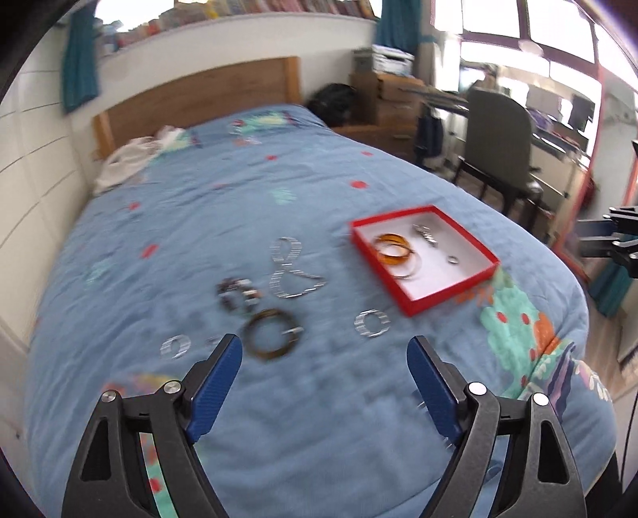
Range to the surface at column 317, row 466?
0.20 m.
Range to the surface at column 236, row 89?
1.28 m.
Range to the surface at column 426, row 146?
1.56 m.
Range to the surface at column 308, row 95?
1.54 m.
